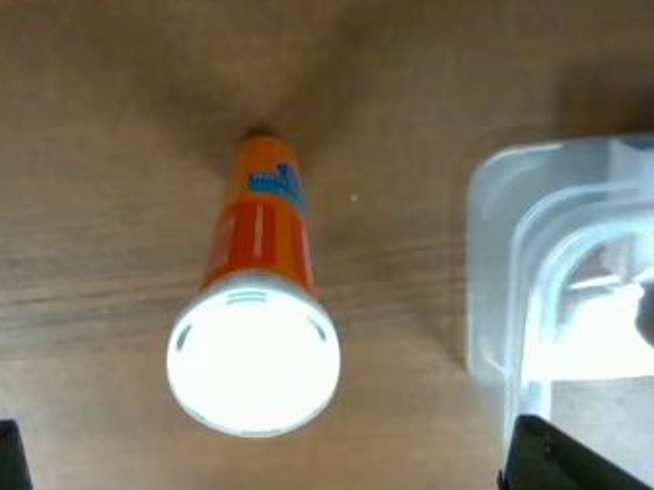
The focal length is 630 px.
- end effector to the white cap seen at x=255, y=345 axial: 3.2 cm
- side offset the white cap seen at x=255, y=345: 0.2 cm to the left
